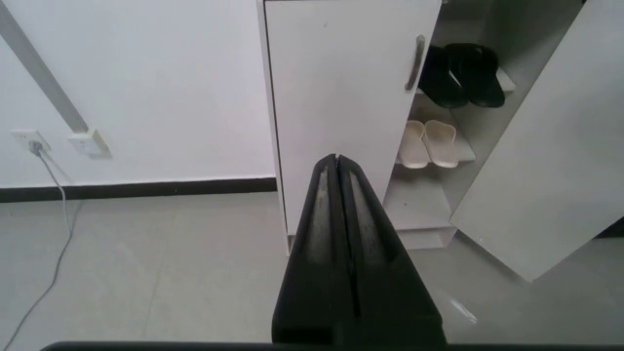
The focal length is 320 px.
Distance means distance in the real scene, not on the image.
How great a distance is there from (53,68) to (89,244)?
64.3 centimetres

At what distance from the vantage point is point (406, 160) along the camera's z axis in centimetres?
90.0

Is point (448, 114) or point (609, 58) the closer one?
point (609, 58)

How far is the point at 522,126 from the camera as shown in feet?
2.421

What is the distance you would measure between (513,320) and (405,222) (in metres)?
0.479

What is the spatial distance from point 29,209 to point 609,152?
186.0 cm

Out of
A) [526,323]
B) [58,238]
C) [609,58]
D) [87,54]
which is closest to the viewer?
[609,58]

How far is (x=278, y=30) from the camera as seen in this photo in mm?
521

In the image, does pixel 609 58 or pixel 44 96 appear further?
pixel 44 96

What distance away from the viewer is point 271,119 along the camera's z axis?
656 millimetres

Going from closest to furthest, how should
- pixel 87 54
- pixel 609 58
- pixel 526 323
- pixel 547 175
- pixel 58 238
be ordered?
pixel 609 58 → pixel 547 175 → pixel 87 54 → pixel 526 323 → pixel 58 238

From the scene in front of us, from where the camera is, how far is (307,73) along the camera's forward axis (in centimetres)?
58.7

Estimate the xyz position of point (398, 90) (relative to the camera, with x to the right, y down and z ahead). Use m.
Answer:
(0.176, -0.173, 0.631)

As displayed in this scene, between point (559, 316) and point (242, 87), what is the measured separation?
50.31 inches

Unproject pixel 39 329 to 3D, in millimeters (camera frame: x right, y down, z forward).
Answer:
(-865, 487, 1021)

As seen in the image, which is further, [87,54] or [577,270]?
[577,270]

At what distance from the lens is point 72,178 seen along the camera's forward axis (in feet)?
4.043

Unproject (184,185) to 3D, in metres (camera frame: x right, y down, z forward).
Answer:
(-0.498, 0.031, 1.282)

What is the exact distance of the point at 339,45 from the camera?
54.9cm

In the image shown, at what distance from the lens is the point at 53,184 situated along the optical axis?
1.249m

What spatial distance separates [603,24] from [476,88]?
0.225 m

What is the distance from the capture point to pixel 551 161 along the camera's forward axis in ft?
2.355

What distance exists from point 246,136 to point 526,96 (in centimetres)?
81.8
